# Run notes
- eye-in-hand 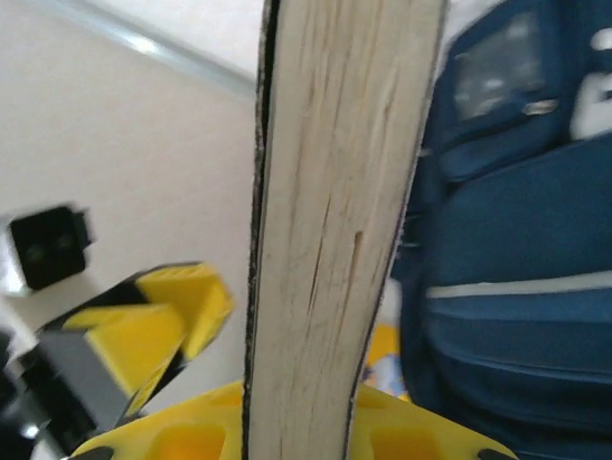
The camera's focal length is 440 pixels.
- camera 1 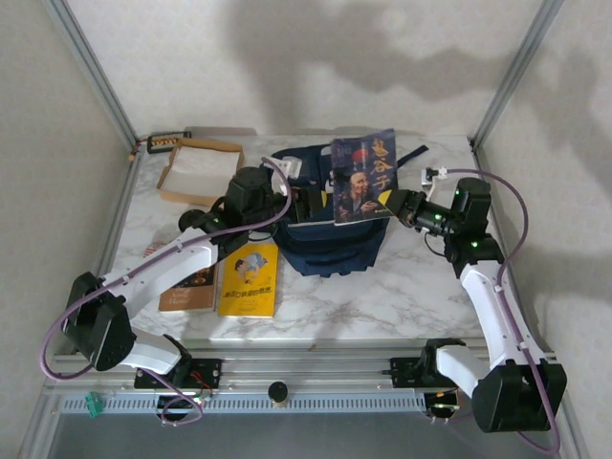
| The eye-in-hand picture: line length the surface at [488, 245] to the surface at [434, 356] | 10.1 centimeters |
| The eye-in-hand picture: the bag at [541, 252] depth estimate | 29.2 centimeters |
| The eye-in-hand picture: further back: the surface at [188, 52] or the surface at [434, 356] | the surface at [188, 52] |
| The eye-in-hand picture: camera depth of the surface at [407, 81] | 5.5 centimeters |
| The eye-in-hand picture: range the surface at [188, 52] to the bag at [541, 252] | 77.7 centimeters |
